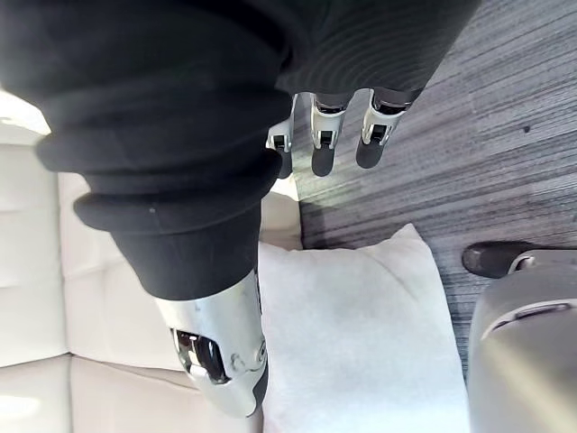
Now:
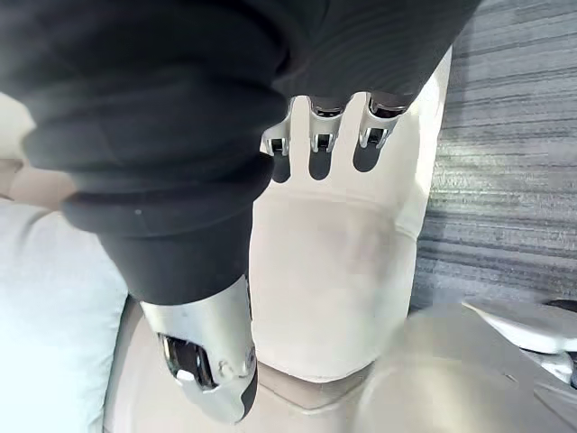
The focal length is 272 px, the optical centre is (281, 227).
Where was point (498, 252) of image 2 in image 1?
[360, 230]
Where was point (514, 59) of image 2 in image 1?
hidden
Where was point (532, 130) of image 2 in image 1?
[354, 131]
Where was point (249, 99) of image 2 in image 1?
on the gripper
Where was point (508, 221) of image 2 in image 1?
[359, 205]
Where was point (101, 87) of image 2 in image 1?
on the gripper
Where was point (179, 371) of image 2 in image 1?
on the gripper
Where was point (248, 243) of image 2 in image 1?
on the gripper
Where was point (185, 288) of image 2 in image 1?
on the gripper
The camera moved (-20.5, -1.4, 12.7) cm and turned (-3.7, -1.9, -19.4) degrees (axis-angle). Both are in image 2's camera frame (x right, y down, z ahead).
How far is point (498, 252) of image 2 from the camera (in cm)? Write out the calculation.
Same point in image 1: (360, 230)
Lens distortion: small
With the camera's turn undone = (360, 230) rotated by (3.7, 1.9, 19.4) degrees = (367, 241)
Parallax in x = 367 - 498 = -131 px
Pixels from centre = 367 - 281 = 86 px
Depth = (focal length × move right - pixels from centre × move ahead) / parallax = (272 × (-20.5) - 86 × 12.7) / (-131) = (-5576 - 1092.2) / (-131) = -6668.2 / (-131) = 50.9 cm
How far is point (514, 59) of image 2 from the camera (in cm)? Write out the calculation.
Same point in image 1: hidden, so can't triangulate
Depth by eye ≈ 54.4 cm
